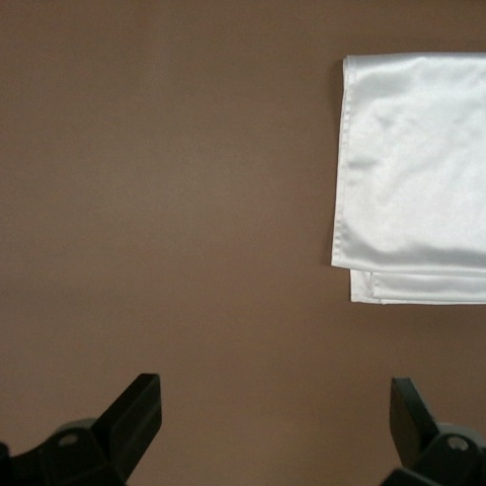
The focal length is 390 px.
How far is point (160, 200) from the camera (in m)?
0.597
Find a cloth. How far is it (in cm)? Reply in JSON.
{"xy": [478, 189], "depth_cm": 57.5}
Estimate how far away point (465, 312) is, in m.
0.592
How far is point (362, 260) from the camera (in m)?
0.580
